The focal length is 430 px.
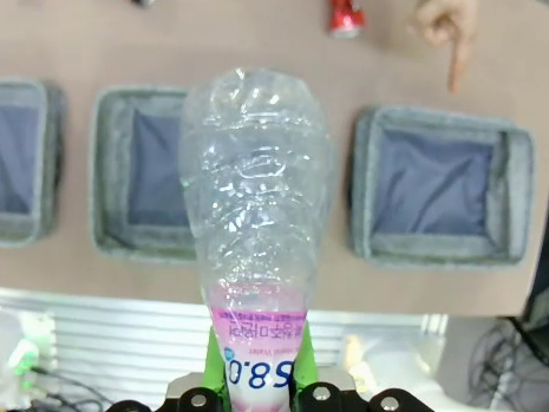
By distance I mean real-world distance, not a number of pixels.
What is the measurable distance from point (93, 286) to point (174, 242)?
14.6 centimetres

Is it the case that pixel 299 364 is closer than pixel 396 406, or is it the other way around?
pixel 396 406

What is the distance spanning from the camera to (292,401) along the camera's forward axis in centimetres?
11.5

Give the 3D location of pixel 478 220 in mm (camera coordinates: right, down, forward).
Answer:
(350, 19, 683)

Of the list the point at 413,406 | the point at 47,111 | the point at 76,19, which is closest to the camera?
the point at 413,406

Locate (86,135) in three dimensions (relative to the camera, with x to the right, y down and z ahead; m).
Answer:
(-0.267, -0.105, 0.574)

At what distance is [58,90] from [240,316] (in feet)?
1.83

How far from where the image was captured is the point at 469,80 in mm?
650

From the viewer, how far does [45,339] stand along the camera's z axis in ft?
2.43

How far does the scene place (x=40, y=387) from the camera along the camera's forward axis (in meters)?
0.72

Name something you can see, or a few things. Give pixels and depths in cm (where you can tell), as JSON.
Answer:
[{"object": "desk", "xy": [228, 17], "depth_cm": 58.0}, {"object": "clear plastic bottle", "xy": [254, 206]}]

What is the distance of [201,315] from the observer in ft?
2.57

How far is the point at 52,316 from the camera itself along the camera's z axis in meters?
0.74

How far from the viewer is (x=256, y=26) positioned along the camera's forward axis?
0.59m

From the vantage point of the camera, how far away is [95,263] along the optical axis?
1.982 feet

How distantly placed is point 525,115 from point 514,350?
5.461ft

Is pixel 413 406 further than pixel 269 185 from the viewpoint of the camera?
No

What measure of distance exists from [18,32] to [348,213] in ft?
1.89
